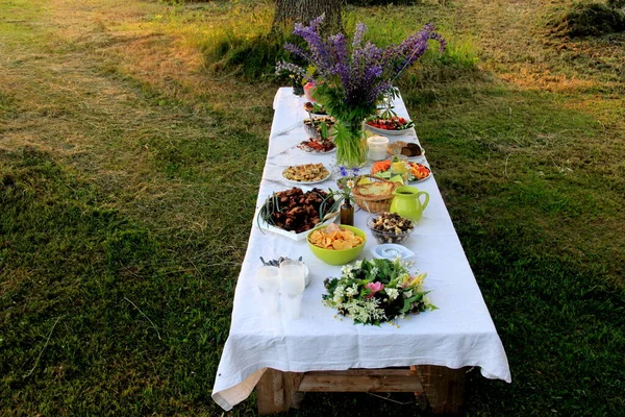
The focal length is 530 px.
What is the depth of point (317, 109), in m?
4.012
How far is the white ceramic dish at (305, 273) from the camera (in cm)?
215.8
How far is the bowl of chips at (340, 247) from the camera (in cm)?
231.2
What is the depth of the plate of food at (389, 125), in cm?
378.5
